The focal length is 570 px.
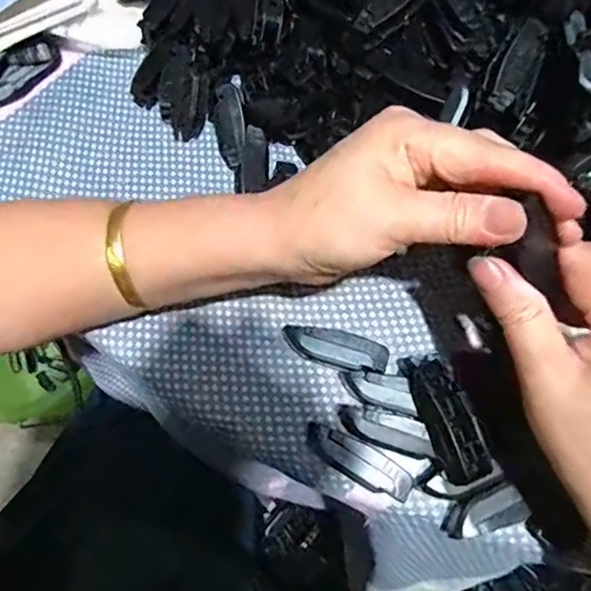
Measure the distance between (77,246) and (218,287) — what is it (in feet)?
0.249

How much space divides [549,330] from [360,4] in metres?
0.191

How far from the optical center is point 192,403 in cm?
30.6

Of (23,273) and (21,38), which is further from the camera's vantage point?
(21,38)

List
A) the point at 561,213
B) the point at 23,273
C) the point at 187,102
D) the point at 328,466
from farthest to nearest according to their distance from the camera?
the point at 187,102
the point at 328,466
the point at 23,273
the point at 561,213

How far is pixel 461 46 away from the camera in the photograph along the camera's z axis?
297mm

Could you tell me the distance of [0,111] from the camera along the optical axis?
14.02 inches

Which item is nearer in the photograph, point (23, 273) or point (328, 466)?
point (23, 273)

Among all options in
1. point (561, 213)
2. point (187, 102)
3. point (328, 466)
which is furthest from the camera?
point (187, 102)

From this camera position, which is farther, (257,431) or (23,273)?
(257,431)

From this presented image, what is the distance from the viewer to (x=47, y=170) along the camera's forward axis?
34.5 cm

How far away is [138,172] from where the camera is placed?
13.89 inches

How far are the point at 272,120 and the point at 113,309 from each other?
0.142m

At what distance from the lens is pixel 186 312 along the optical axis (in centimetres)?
31.8

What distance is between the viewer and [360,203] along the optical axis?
0.219 m

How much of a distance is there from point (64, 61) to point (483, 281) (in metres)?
0.305

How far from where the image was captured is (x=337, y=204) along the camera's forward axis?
0.220 meters

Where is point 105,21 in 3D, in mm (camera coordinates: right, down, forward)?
(-127, -184, 363)

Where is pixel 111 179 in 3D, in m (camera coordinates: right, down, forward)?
(-0.117, -0.074, 0.351)

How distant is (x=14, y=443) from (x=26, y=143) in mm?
903

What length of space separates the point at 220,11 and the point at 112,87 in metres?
0.089

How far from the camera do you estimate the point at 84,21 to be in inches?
14.02

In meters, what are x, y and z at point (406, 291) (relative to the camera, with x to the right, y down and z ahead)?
(0.063, -0.003, 0.329)
